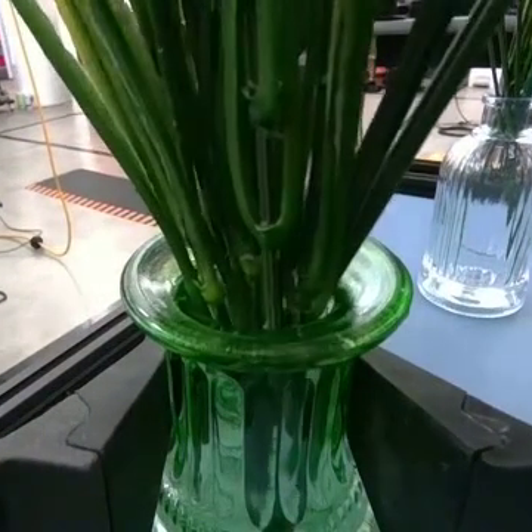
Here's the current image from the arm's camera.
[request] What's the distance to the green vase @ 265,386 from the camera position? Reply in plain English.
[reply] The green vase @ 265,386 sits about 3.0 inches away.
